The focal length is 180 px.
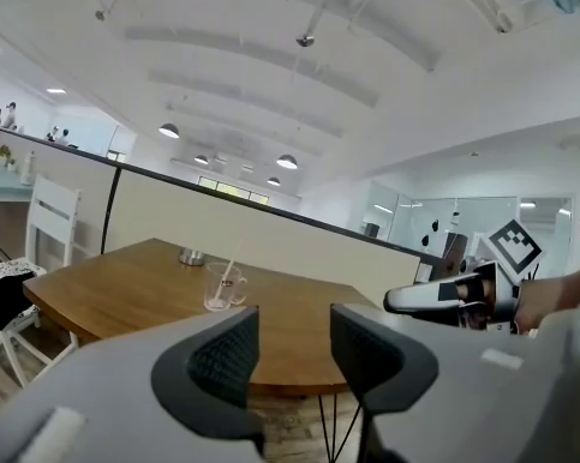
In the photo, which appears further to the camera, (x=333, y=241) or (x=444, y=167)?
(x=444, y=167)

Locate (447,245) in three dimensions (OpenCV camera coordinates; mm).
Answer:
(1475, 153, 1363)

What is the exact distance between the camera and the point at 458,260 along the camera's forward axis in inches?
50.23

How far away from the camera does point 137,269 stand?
1.452 feet

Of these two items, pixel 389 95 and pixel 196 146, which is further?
pixel 196 146

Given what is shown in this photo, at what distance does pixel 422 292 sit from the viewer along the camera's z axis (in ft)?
0.523

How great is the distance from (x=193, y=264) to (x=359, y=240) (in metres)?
0.808

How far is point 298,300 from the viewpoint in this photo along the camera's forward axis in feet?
1.959

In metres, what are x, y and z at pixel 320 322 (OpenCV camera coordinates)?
(0.083, 0.261, 0.486)

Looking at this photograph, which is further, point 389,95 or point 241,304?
point 389,95

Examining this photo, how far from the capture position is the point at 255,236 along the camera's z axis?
0.834 metres

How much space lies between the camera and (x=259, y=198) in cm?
610.3

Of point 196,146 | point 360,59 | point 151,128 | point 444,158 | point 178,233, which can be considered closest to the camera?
point 178,233

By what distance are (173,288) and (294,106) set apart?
15.097 feet

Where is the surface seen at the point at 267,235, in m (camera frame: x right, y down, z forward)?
(-0.107, 0.020, 0.845)

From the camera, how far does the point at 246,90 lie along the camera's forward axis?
11.492ft

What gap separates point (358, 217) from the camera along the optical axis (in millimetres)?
3822

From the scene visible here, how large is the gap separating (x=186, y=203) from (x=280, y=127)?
489.7 centimetres

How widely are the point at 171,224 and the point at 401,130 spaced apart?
10.406ft

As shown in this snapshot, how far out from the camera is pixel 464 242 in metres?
1.278

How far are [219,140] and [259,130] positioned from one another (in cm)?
158.0

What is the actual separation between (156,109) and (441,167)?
7.376 meters

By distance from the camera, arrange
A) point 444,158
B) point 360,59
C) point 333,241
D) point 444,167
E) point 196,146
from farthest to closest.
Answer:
1. point 196,146
2. point 444,167
3. point 360,59
4. point 444,158
5. point 333,241
